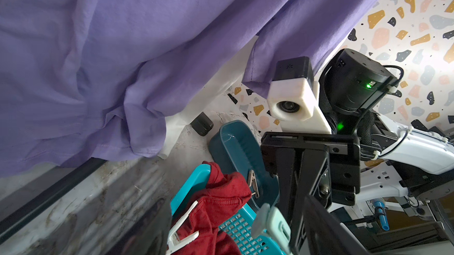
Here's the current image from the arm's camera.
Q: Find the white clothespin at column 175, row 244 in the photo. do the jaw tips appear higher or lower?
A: higher
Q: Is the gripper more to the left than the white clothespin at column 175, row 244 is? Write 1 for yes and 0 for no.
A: 0
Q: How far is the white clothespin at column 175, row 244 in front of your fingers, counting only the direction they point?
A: 63 mm
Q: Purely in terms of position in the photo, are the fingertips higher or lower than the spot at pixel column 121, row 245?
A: higher
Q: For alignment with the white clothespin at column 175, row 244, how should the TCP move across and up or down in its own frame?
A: 79 mm to the left and 161 mm down
